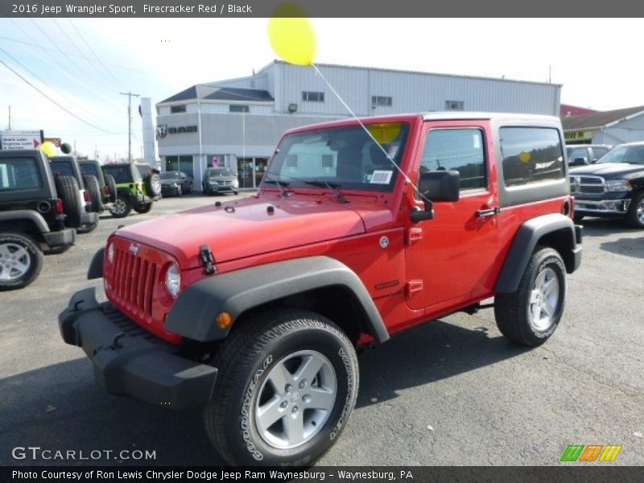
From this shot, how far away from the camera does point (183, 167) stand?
3428cm

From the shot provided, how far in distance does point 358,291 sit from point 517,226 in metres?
1.91

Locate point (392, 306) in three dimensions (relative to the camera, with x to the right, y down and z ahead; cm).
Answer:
(47, 43, 314)

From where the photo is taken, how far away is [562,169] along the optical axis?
4.55 metres

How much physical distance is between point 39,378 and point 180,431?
1.60m

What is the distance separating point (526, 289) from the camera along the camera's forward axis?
397 centimetres

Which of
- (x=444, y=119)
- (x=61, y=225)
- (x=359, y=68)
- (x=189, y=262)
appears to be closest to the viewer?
(x=189, y=262)

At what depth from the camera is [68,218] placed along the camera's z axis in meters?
7.80

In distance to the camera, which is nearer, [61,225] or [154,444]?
[154,444]

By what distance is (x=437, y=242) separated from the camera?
3.34 m

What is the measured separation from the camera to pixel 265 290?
2414 millimetres

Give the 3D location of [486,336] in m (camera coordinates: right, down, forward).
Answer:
(1.60, 0.92, 4.59)

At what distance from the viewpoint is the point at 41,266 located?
23.1 ft

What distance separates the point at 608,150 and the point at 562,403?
15785mm

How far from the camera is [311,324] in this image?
2619 mm

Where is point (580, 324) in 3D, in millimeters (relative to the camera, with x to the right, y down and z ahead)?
(2675, 853, 4887)

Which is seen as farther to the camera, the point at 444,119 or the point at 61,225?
the point at 61,225

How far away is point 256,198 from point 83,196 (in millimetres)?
6695

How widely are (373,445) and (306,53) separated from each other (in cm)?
264

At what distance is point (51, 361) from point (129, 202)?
13.3m

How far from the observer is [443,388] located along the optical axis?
11.7ft

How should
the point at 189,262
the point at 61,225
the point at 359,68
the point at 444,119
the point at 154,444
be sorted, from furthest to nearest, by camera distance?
the point at 359,68
the point at 61,225
the point at 444,119
the point at 154,444
the point at 189,262

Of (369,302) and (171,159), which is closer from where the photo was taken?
(369,302)
